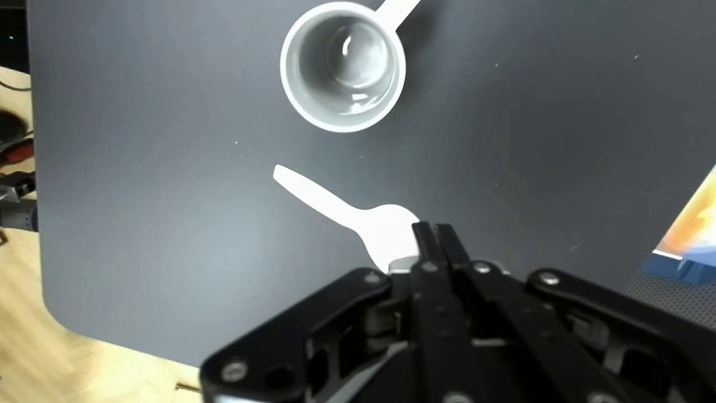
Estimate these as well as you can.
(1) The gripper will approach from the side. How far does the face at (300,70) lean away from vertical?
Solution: 4°
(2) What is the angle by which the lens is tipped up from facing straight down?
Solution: 25°
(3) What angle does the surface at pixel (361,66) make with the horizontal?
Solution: 2°
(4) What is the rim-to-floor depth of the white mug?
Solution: 12.5cm
